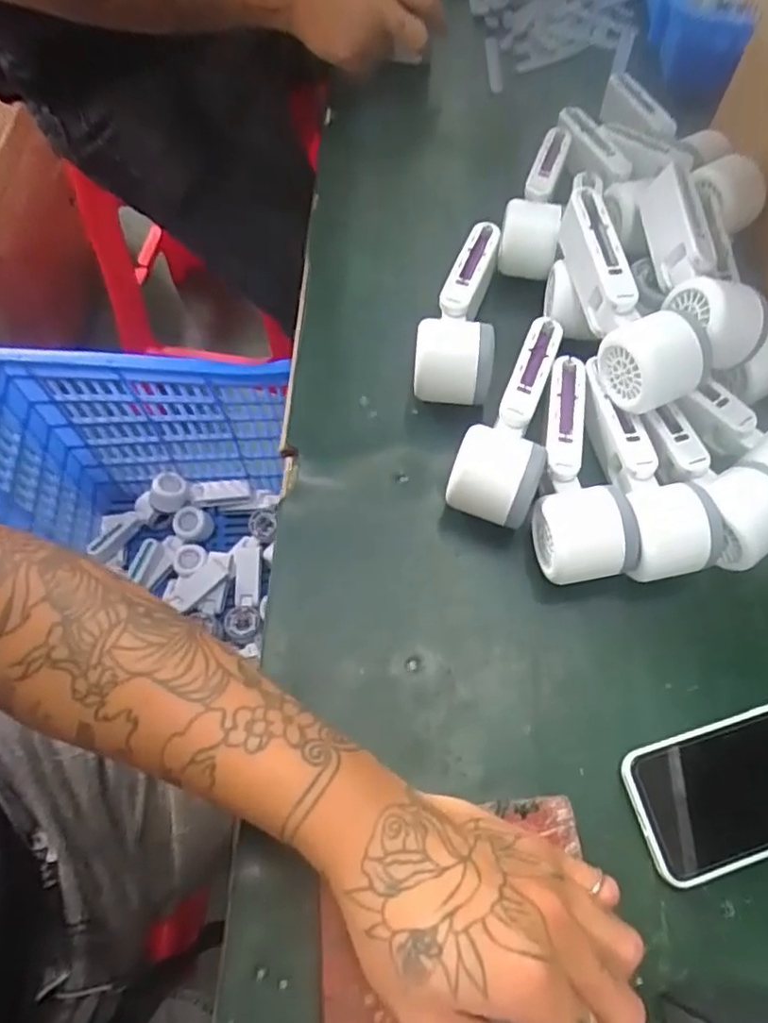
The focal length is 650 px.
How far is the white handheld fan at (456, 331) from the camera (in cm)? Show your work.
Edges: (477, 223), (464, 405)
Real span ≈ 13.9 cm
Apparent span = √((477 - 464)² + (405 - 223)²) = 182 px
Depth = focal length · real span / apparent span = 650 · 13.9 / 182 = 49.6 cm
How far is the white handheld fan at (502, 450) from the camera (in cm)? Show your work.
Edges: (552, 319), (479, 518)
Real span ≈ 14.8 cm
Apparent span = √((552 - 479)² + (518 - 319)²) = 212 px
Depth = focal length · real span / apparent span = 650 · 14.8 / 212 = 45.4 cm
